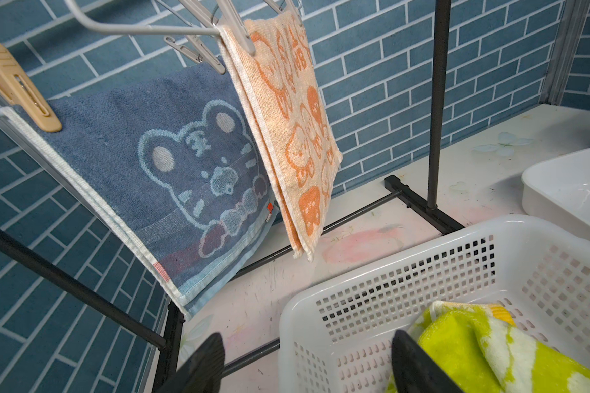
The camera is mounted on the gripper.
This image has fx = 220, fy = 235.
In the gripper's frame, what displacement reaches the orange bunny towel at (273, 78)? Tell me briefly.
Move 33 mm left, 93 mm up and 180 mm forward.

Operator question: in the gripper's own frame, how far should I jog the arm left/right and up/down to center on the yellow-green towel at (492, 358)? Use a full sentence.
It's 186 mm right and 141 mm down in the gripper's frame.

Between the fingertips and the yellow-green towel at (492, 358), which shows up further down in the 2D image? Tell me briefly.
The yellow-green towel at (492, 358) is further down in the 2D image.

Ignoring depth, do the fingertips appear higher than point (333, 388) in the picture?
Yes.

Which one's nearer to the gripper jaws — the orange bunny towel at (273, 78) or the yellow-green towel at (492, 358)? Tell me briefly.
The closer one is the orange bunny towel.

